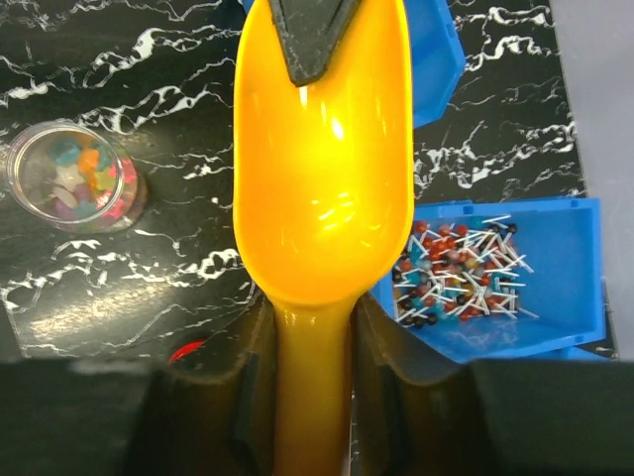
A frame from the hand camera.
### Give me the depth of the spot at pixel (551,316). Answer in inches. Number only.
17.8

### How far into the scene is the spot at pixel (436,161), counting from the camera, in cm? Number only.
47.0

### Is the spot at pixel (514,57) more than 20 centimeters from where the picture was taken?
Yes.

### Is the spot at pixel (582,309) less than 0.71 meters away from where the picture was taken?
Yes.

